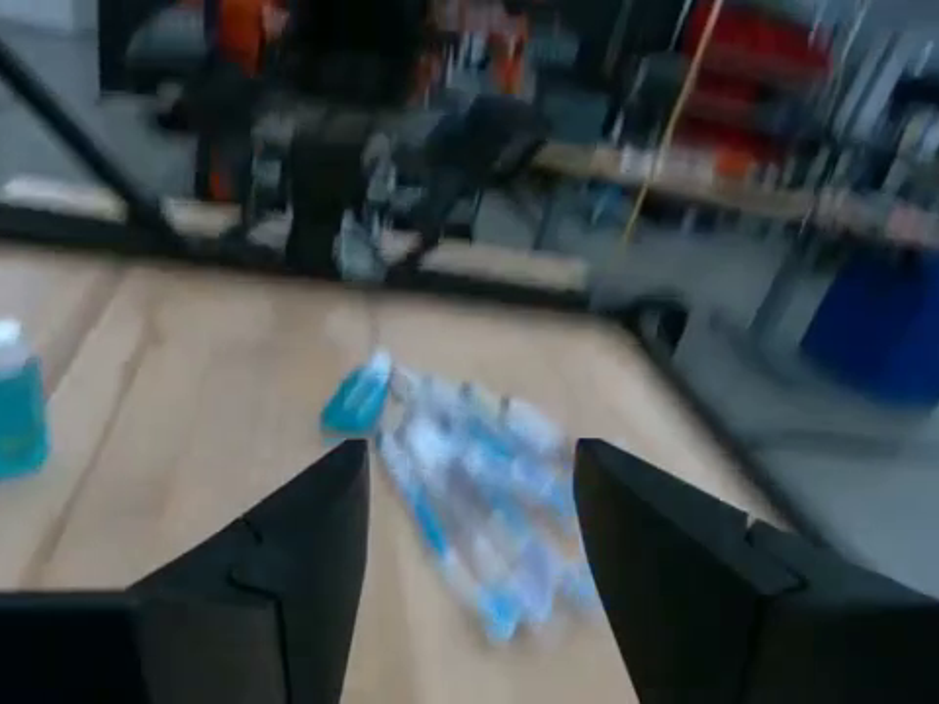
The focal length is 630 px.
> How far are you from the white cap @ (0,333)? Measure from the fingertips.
12.7 in
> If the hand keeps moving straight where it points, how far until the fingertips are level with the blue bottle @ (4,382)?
8.6 in
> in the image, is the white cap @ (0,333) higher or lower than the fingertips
higher
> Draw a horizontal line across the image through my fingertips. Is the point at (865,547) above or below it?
below
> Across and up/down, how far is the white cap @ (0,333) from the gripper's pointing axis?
9.0 in to the left; 2.0 in down
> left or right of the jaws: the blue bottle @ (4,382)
left
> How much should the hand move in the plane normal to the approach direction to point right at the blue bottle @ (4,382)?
9.1 in to the left; 3.1 in down
